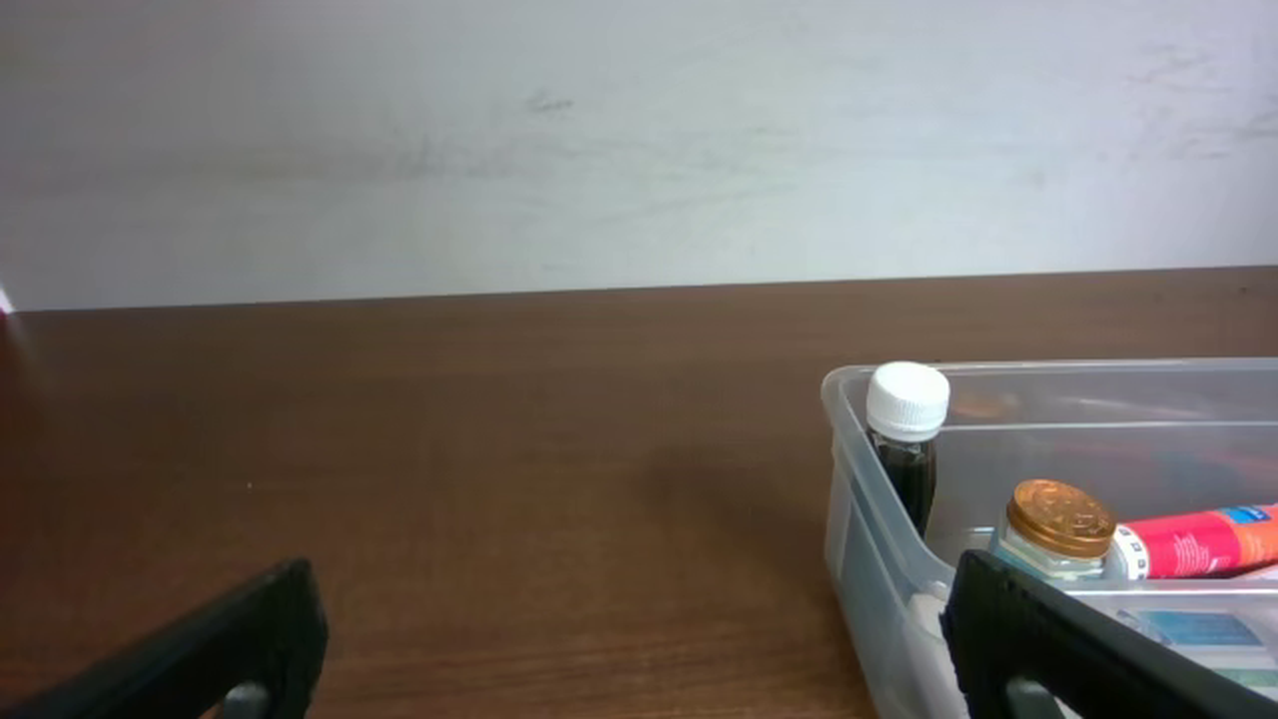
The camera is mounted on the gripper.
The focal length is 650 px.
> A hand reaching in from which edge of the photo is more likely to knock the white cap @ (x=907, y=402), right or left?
right
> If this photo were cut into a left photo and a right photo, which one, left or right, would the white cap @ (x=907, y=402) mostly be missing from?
left
